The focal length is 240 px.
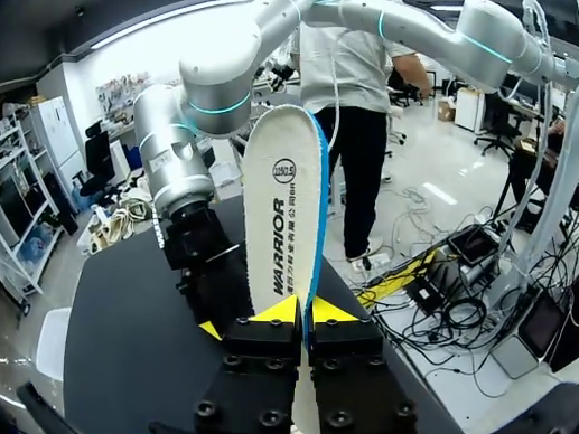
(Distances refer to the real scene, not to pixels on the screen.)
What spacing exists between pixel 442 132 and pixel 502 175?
129.5 cm

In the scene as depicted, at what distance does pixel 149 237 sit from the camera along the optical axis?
23.45 inches

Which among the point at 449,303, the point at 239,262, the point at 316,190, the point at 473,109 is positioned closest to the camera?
the point at 316,190

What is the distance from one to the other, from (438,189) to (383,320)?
1.453m

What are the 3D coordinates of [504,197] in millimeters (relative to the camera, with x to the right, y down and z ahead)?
(1235, -109, 943)

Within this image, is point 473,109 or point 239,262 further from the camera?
point 473,109

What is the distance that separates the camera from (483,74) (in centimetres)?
24.2

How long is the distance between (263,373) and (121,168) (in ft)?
12.407

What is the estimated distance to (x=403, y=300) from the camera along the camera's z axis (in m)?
1.005

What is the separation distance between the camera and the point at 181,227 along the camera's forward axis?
0.293 meters

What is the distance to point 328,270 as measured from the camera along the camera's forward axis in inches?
16.79

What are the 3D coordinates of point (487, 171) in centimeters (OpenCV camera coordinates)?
(222.8, -51.0, 194.7)

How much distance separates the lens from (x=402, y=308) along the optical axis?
3.201 ft

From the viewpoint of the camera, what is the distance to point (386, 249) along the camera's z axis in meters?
1.410

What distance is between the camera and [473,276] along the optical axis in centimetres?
78.1

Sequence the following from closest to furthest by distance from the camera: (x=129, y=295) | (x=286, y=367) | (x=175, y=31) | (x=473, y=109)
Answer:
(x=286, y=367) → (x=129, y=295) → (x=473, y=109) → (x=175, y=31)

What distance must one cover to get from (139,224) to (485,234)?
1830 millimetres

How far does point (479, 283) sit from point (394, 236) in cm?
70.2

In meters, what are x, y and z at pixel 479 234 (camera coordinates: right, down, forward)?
(0.921, 0.090, 0.878)

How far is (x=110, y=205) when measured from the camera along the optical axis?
125.5cm

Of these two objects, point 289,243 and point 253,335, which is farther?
point 289,243

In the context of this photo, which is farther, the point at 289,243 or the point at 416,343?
the point at 416,343

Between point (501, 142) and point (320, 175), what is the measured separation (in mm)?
3658
